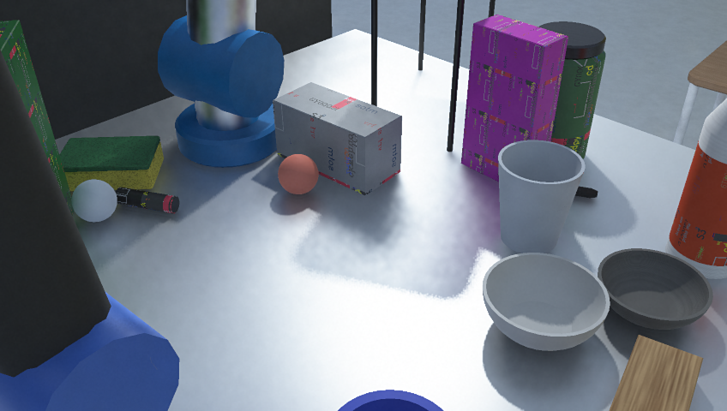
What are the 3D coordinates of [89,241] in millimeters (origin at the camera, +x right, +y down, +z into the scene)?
(-268, 35, 677)

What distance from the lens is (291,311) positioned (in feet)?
1.952

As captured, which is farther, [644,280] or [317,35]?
[317,35]

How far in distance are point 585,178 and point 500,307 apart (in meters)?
0.252

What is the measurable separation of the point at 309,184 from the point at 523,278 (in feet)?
0.805

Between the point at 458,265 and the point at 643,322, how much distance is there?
167mm

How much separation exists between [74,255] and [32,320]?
0.032m

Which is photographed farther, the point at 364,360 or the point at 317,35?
the point at 317,35

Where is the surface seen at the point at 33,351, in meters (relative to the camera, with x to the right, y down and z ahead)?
(-0.146, 0.065, 0.306)

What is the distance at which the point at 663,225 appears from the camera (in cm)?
69.3

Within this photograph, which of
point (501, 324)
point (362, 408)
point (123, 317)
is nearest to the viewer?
point (123, 317)

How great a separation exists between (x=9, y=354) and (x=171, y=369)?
7.7 cm

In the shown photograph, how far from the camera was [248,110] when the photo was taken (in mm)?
762

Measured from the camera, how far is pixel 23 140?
267 millimetres

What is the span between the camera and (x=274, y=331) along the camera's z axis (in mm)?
575

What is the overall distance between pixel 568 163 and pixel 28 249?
19.47 inches

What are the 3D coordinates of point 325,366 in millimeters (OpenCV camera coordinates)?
(-30, 126, 544)

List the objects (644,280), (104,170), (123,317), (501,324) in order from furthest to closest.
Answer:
(104,170) → (644,280) → (501,324) → (123,317)

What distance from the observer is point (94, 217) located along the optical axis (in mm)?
684

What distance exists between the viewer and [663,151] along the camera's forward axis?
0.814 meters

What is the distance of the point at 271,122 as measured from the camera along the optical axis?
2.637 feet

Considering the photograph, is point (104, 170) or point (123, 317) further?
point (104, 170)

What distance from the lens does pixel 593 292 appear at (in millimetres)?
570
